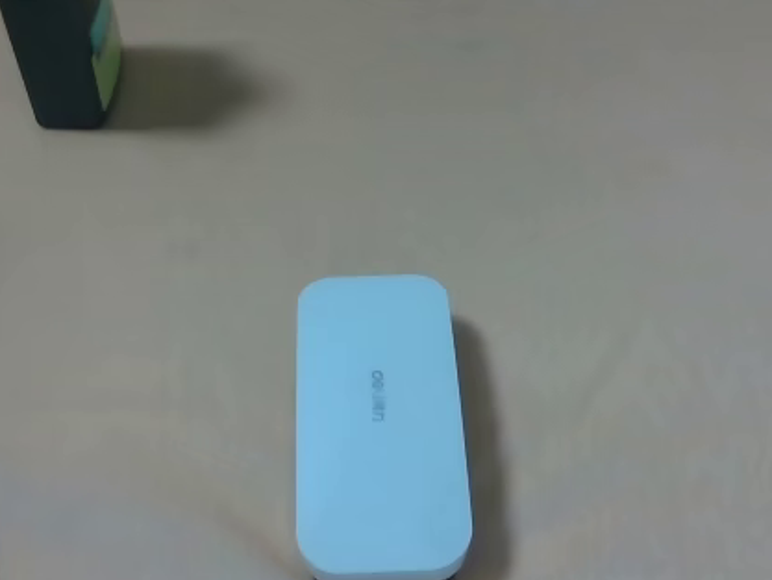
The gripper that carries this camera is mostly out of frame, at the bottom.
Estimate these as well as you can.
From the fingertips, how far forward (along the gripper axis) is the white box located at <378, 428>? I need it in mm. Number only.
238

